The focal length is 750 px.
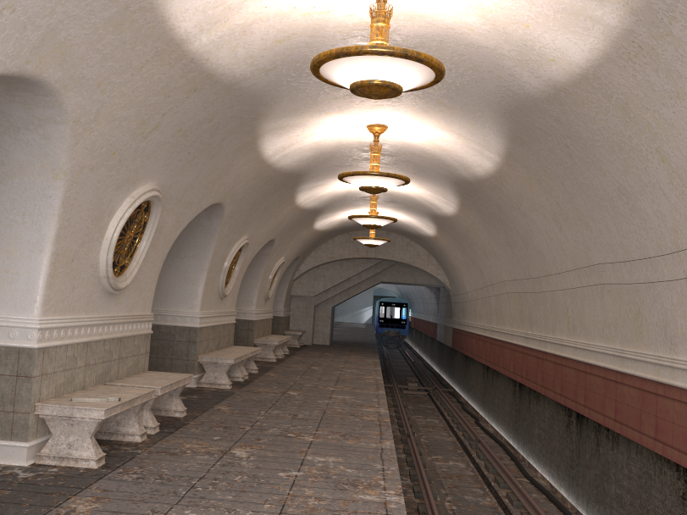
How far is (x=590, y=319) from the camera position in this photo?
9.58 m

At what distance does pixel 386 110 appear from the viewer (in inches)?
378

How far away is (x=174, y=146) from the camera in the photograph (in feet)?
25.3

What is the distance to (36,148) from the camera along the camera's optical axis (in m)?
5.79

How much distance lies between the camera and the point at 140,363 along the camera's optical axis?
9.16 metres

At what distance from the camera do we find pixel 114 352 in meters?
8.21

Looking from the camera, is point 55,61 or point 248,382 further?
point 248,382

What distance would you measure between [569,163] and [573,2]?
9.85 feet

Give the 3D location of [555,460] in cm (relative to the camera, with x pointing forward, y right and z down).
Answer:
(1142, 318, 305)

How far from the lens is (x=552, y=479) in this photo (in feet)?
37.7

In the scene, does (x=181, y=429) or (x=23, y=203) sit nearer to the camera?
(x=23, y=203)

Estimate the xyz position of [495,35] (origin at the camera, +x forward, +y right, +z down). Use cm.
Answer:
(640, 129, -188)

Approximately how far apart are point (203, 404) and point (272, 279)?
9.71 meters

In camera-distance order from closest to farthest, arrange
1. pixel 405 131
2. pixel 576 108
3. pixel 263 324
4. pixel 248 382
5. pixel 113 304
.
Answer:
1. pixel 576 108
2. pixel 113 304
3. pixel 405 131
4. pixel 248 382
5. pixel 263 324

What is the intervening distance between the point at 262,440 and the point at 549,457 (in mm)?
5666

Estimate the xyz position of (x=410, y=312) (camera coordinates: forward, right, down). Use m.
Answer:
(52.04, 4.61, 3.77)

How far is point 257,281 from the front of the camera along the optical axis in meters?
18.2

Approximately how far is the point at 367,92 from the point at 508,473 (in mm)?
7473

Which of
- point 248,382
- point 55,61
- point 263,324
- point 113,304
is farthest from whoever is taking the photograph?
point 263,324

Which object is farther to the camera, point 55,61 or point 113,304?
point 113,304

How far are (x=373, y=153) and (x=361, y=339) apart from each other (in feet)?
77.4

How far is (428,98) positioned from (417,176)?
503 cm

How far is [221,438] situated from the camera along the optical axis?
26.2ft
